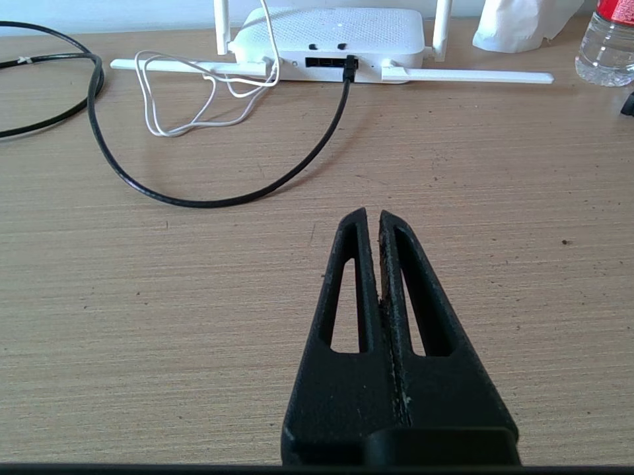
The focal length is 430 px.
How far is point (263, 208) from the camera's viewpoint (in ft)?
1.155

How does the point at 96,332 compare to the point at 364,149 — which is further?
the point at 364,149

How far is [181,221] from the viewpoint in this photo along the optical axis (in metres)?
0.349

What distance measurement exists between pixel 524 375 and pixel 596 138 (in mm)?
260

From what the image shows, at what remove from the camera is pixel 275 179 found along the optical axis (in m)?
0.374

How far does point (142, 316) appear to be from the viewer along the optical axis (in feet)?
0.961

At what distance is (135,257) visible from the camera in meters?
0.326

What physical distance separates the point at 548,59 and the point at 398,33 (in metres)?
0.177

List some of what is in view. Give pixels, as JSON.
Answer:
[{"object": "router", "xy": [336, 33]}]

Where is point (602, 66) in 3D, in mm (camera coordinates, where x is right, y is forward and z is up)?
(307, 445, 184)

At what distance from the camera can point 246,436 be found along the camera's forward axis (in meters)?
0.236

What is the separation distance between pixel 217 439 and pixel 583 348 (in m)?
0.224

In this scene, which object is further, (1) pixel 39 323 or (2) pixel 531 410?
(1) pixel 39 323

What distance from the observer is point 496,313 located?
0.902 feet

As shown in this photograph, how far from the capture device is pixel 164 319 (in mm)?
290

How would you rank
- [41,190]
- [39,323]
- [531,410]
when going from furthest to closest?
[41,190]
[39,323]
[531,410]

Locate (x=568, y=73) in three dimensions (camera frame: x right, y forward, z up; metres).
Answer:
(0.278, 0.460, 0.182)

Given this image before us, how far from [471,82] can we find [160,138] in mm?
330
